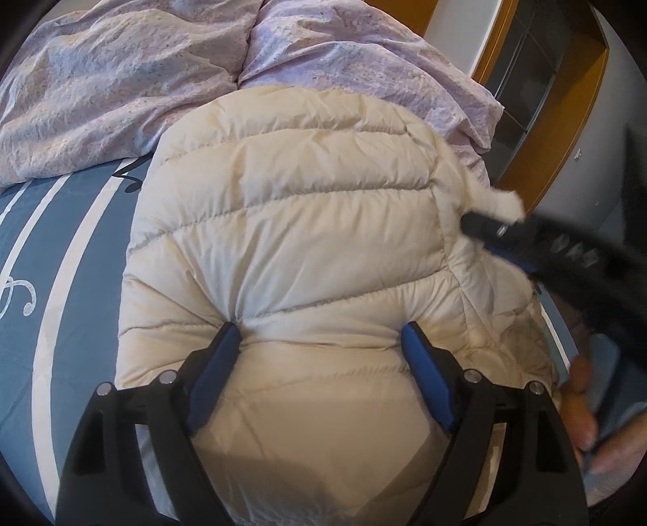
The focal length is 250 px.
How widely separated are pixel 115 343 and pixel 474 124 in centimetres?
68.6

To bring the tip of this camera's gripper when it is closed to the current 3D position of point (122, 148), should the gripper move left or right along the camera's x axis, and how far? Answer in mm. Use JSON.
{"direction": "left", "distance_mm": 305}

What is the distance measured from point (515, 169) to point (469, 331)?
165.0 cm

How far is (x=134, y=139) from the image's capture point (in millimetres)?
257

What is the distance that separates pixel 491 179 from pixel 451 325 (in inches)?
64.83

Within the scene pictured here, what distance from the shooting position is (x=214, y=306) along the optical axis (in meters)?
0.107

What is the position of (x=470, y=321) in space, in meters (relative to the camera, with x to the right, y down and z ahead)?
(0.086, 0.032, 0.122)

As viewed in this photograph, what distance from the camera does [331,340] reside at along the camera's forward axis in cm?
10.8

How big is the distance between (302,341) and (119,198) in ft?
0.974

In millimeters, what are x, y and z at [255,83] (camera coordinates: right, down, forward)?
(-105, -286, 306)

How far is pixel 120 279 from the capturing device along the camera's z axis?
165mm

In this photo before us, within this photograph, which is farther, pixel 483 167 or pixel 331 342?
pixel 483 167

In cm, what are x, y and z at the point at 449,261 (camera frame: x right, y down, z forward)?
(7.3, -0.2, 12.9)

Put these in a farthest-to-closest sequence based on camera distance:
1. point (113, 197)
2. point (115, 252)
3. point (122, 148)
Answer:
point (122, 148) > point (113, 197) > point (115, 252)

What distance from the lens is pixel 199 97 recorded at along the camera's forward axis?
0.274m

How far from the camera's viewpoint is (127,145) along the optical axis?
0.845ft

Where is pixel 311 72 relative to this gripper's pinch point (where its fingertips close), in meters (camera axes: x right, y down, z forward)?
(-0.016, -0.322, 0.158)

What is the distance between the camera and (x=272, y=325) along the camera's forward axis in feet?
0.359

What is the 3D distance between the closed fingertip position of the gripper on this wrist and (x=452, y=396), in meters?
0.079

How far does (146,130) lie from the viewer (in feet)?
0.836

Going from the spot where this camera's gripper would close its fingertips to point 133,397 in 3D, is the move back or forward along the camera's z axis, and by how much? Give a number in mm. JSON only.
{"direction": "back", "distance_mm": 74}

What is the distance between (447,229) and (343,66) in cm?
31.6

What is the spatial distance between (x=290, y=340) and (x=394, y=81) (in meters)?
0.395

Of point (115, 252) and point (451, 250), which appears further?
point (115, 252)

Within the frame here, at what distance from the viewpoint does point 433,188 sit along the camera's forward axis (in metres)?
0.130

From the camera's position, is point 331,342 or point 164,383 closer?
point 164,383

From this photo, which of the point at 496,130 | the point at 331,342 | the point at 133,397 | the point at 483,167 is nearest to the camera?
the point at 133,397
